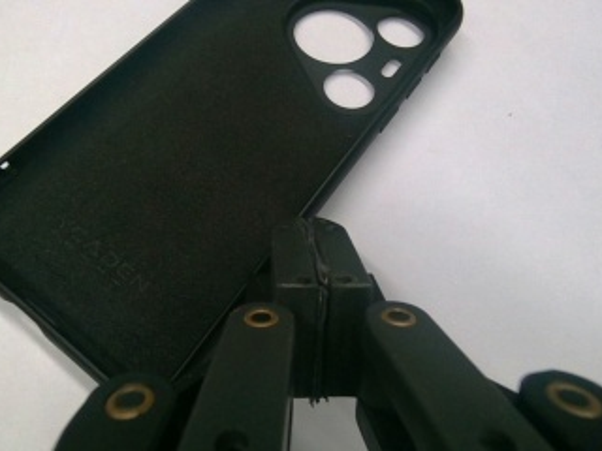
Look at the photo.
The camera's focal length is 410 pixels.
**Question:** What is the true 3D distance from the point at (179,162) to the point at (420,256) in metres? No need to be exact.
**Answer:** It comes to 0.07 meters.

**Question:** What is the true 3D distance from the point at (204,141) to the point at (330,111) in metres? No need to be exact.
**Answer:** It comes to 0.04 meters.

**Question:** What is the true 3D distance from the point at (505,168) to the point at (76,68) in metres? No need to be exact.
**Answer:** It comes to 0.15 meters.

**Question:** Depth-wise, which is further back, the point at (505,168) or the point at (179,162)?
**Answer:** The farther one is the point at (505,168).

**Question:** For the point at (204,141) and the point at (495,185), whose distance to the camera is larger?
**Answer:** Looks like the point at (495,185).

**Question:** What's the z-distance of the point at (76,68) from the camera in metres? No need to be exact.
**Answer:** About 0.13 meters.

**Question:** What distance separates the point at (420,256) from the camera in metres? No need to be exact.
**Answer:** 0.12 meters.

